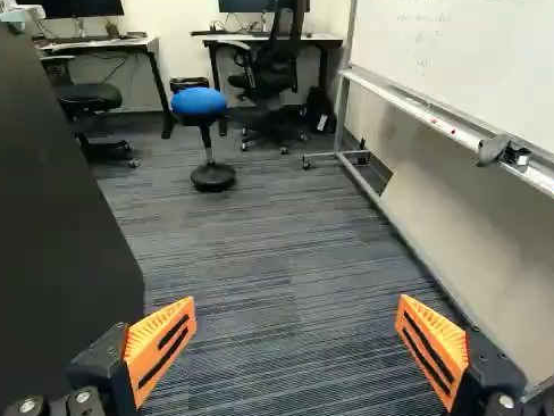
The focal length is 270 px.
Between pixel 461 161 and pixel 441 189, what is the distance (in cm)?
15.3

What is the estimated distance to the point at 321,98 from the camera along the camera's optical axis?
2.980 meters

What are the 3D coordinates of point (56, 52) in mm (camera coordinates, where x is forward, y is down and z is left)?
(2299, -1190, 1709)

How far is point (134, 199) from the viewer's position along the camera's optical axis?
1878 mm

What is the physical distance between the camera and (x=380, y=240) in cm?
149.3

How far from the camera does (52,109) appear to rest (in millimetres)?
808

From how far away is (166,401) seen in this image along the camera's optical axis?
0.832 metres

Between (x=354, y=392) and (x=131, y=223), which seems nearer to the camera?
(x=354, y=392)

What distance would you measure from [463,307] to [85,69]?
3676 millimetres

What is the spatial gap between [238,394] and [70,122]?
2.104 m

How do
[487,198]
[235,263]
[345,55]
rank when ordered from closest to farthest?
[487,198]
[235,263]
[345,55]

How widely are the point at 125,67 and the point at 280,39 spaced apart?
5.652 feet

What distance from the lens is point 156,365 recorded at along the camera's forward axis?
0.446 feet

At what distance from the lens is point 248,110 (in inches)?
130.82

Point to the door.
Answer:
[18, 231]

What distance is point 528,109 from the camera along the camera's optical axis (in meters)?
0.737

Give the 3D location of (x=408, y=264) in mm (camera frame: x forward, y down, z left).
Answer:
(1334, 288, -678)

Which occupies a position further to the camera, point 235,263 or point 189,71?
point 189,71
